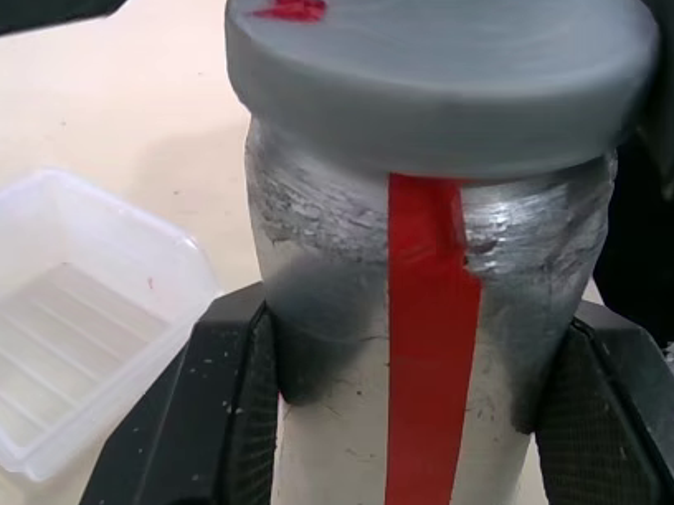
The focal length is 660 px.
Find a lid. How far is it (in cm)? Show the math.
Position in the image: (431, 60)
Opposite edges: (228, 48), (652, 72)
Apparent size = √((652 - 228)² + (72 - 48)²) = 425 px
Physical size ≈ 4.2 cm
Distance from the camera = focal length · physical size / apparent size = 660 · 4.2 / 425 = 6.5 cm
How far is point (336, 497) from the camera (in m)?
0.09
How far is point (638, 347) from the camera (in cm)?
7.5
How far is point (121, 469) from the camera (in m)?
0.06
